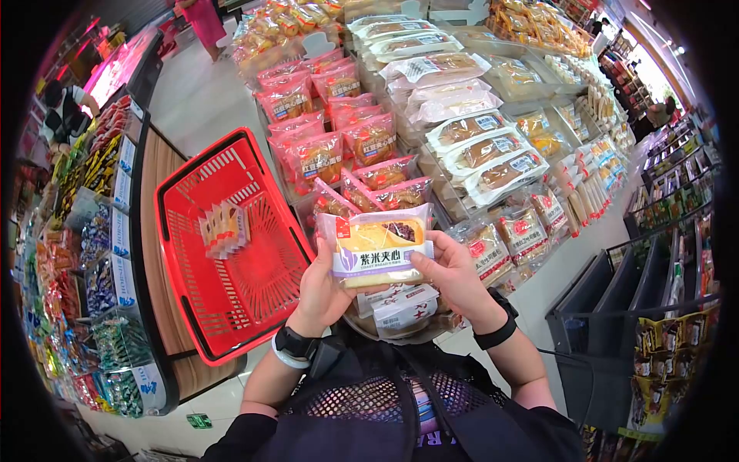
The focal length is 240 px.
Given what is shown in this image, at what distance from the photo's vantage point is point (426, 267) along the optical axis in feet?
0.923

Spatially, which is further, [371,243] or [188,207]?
[188,207]

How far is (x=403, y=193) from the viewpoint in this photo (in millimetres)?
475

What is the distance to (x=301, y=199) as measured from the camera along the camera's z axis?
1.709 ft

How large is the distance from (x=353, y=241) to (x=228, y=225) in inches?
18.70

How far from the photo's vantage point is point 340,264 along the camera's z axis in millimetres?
288

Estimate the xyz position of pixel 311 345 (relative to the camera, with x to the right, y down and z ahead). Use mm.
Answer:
(-79, 163, 287)

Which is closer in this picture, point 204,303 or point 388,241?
point 388,241

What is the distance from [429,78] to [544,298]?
1513mm

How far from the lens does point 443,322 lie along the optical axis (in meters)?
0.419

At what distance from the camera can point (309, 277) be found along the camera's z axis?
0.274 m

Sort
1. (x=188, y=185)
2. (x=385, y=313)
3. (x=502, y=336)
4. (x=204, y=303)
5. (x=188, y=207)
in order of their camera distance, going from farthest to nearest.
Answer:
1. (x=188, y=207)
2. (x=188, y=185)
3. (x=204, y=303)
4. (x=385, y=313)
5. (x=502, y=336)

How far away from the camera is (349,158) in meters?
0.575

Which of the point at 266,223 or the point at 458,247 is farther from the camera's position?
the point at 266,223

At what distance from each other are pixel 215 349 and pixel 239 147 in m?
0.479

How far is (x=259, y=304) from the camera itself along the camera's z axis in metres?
0.604

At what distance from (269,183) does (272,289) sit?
1.040 feet

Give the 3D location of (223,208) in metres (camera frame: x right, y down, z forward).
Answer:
(-0.421, -0.050, 0.590)

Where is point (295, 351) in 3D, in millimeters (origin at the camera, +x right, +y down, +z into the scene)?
(-99, 168, 276)

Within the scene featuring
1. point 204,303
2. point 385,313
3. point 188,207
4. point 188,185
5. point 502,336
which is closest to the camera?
point 502,336

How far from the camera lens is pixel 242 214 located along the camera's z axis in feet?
2.106

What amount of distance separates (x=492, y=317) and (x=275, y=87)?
66.1 cm

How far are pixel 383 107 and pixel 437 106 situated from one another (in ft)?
0.482
